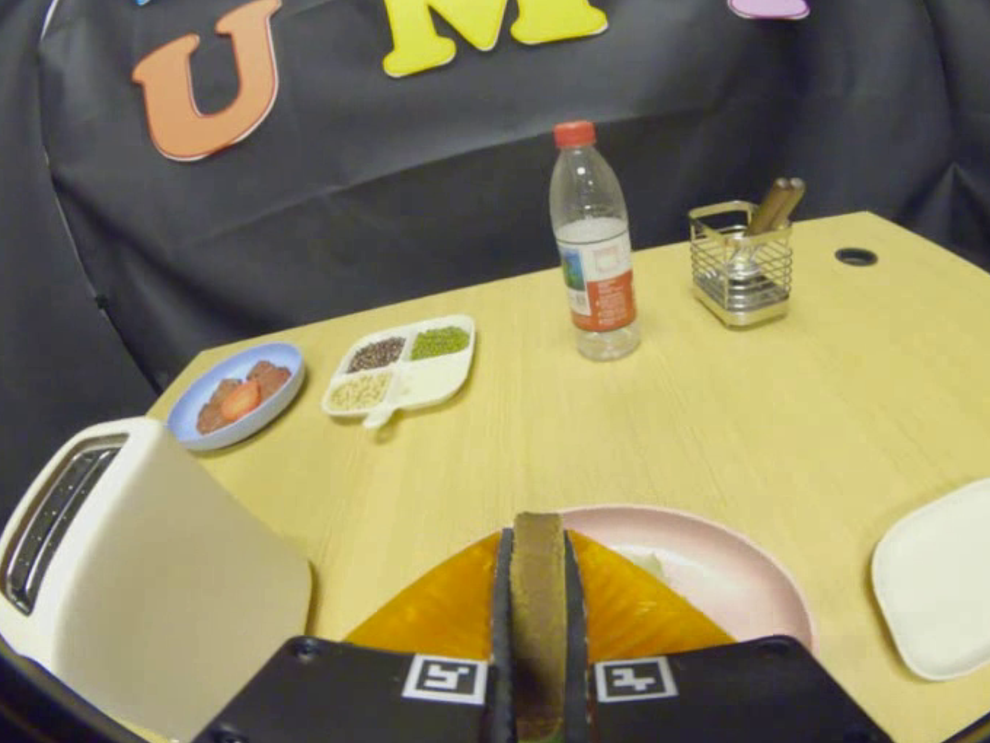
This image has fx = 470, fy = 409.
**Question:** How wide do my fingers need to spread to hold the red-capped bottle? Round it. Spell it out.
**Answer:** Two inches.

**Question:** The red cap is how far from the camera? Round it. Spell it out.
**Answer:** Thirteen inches.

